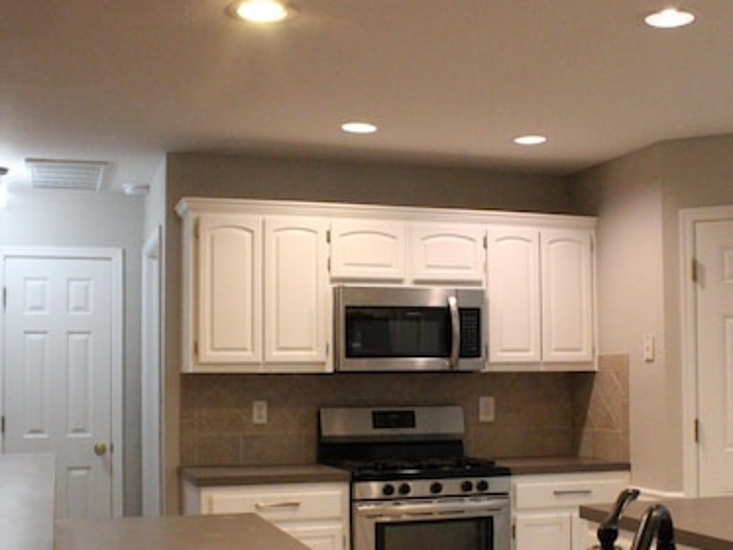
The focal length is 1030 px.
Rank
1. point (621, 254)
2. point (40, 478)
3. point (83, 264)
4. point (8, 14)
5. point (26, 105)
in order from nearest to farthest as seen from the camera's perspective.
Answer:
point (40, 478) → point (8, 14) → point (26, 105) → point (621, 254) → point (83, 264)

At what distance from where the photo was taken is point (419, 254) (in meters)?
5.09

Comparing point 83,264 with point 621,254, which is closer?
point 621,254

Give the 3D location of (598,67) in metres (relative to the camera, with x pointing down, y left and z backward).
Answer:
(-0.73, -0.82, -3.66)

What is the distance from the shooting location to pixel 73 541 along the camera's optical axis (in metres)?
2.72

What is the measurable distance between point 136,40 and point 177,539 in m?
1.60

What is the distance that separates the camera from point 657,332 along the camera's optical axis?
4.80 m

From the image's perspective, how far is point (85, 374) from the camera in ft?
20.3

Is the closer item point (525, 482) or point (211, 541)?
point (211, 541)

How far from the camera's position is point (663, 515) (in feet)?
4.79

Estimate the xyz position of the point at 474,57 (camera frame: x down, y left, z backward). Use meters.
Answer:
(-0.74, -0.37, -3.54)

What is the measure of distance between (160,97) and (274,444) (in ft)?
6.18

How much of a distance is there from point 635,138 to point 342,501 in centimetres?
214

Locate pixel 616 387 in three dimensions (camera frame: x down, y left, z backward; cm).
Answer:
(57, -126, -517)

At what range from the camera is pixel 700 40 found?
3348mm

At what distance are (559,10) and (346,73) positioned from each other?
0.92m

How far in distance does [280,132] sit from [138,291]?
2102mm

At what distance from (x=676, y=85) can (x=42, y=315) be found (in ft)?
13.0

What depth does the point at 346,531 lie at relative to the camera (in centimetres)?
461

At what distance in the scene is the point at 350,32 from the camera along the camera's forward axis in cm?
328

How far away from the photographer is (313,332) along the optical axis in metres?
4.88

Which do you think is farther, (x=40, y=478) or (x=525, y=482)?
(x=525, y=482)

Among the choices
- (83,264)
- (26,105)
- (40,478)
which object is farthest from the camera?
(83,264)
